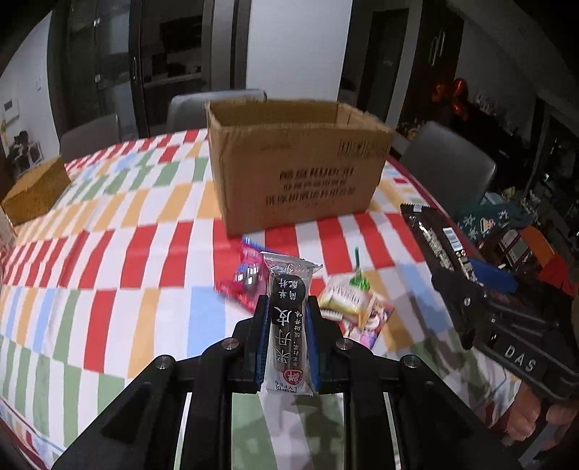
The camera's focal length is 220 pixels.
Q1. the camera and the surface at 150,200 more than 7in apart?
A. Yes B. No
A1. A

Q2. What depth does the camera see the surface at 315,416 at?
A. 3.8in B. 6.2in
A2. B

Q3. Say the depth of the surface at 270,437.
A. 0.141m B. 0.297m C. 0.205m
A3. A

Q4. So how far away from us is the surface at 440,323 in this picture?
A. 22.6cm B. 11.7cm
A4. A

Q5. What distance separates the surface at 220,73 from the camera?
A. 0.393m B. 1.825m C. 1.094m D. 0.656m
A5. C

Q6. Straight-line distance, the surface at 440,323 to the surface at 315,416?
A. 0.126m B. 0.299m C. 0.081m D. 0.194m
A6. D

